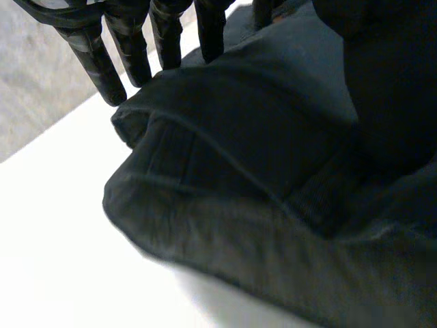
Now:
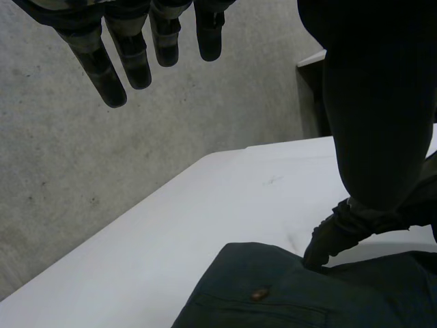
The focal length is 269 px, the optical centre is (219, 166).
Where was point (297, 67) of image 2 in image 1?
out of view
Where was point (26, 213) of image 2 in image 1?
[30, 56]
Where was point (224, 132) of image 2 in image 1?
out of view
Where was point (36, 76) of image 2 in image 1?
out of view
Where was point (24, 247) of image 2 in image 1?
[38, 92]
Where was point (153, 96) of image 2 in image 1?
out of view
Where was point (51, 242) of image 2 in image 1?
[65, 89]
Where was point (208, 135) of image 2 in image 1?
out of view
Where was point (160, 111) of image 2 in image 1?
out of view
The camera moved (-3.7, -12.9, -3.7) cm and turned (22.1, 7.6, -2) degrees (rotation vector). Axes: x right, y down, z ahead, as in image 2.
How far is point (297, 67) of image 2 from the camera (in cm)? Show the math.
In image 1: out of view, so can't triangulate
Estimated depth ~ 164.4 cm
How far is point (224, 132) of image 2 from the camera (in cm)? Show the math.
In image 1: out of view, so can't triangulate
Estimated depth ~ 108.0 cm
